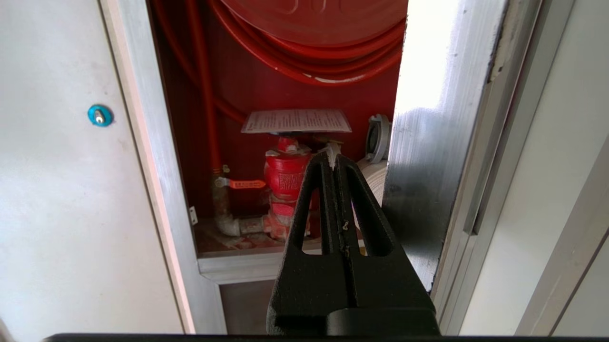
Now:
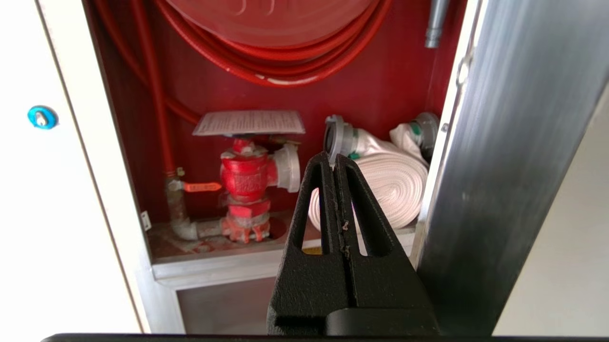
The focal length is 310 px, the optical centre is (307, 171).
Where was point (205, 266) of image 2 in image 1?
[247, 262]
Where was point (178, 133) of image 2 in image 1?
[224, 131]
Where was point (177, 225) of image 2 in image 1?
[221, 221]
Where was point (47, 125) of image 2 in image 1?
[104, 123]
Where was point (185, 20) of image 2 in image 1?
[237, 20]
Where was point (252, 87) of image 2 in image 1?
[299, 85]
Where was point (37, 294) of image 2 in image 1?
[91, 280]
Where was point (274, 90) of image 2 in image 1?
[321, 88]
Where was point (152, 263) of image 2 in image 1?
[198, 257]
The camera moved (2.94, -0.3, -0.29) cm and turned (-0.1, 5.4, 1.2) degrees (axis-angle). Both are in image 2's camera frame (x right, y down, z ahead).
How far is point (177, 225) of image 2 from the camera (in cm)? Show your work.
Match in image 1: (221, 221)
Lens distortion: small
Corrected for the turn = (221, 221) rotated by (0.1, -5.4, -1.2) degrees = (190, 224)
Parallax in x = 190 - 177 = 13 px
Pixels from centre = 190 - 307 = -117 px
Depth = (focal length * move right - pixels from centre * move ahead) / parallax = (310 * 2.94 - (-117) * (-0.29)) / 13 = (911.4 - 33.93) / 13 = 877.47 / 13 = 67.5 cm
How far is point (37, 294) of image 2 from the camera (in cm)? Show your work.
Match in image 1: (91, 280)
Lens distortion: small
Corrected for the turn = (91, 280) rotated by (0.1, -5.4, -1.2) degrees = (47, 293)
Parallax in x = 47 - 37 = 10 px
Pixels from centre = 47 - 307 = -260 px
Depth = (focal length * move right - pixels from centre * move ahead) / parallax = (310 * 2.94 - (-260) * (-0.29)) / 10 = (911.4 - 75.4) / 10 = 836 / 10 = 83.6 cm
